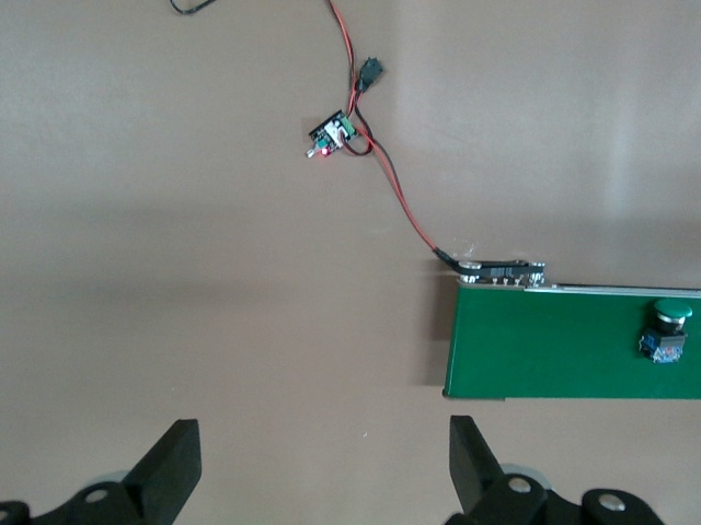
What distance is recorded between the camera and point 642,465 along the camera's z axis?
0.692 m

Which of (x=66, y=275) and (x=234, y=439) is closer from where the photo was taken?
(x=66, y=275)

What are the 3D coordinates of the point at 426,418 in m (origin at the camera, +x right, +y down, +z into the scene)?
(0.108, 0.226, 0.634)

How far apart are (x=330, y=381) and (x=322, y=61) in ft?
1.377

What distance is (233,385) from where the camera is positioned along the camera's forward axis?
0.595 metres

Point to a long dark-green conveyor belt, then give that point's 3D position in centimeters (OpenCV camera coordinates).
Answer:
(548, 350), at (25.0, 10.8, 54.5)

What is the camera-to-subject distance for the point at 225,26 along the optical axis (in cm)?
48.3

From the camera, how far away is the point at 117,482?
0.110 meters

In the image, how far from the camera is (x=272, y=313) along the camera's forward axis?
0.573 m

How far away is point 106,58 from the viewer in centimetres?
48.1

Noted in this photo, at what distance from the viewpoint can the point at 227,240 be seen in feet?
1.784

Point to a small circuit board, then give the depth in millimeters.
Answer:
(331, 136), 511 millimeters

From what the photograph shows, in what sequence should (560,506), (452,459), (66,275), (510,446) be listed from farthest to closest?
1. (510,446)
2. (66,275)
3. (452,459)
4. (560,506)

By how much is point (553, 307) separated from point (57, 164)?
632 mm

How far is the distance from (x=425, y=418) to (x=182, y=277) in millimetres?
402

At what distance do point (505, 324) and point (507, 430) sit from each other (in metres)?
0.222

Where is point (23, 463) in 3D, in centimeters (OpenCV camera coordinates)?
(-46.8, 27.8, 59.7)

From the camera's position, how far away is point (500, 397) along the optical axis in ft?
1.815

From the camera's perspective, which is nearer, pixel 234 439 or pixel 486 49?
pixel 486 49
